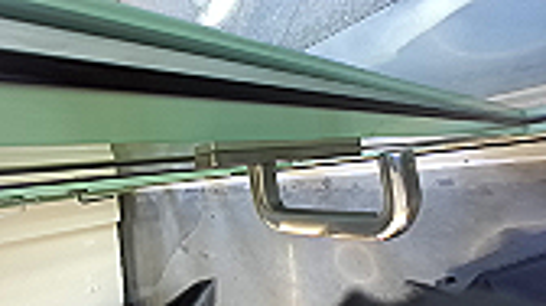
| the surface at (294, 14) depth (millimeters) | 1692 |
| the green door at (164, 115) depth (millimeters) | 130 |
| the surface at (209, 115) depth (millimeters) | 148 |
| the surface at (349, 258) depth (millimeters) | 1465 |
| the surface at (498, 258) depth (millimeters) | 996 |
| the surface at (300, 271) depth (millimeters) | 1727 |
